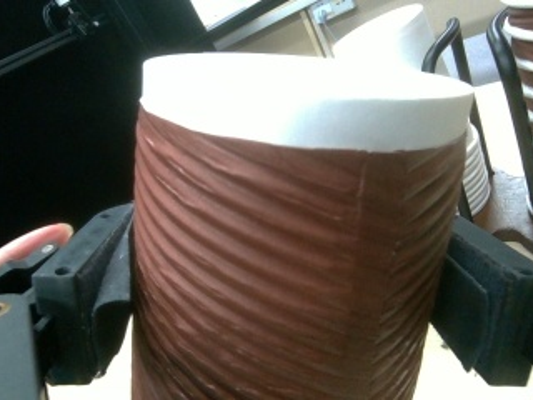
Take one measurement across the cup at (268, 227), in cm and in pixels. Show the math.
True size ~ 6.0 cm
Opposite edges: (135, 225), (450, 232)
Size in the image = sqrt((450 - 135)**2 + (232 - 225)**2) = 315 px
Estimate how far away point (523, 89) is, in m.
0.16
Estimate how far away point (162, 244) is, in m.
0.07
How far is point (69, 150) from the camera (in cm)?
127.2
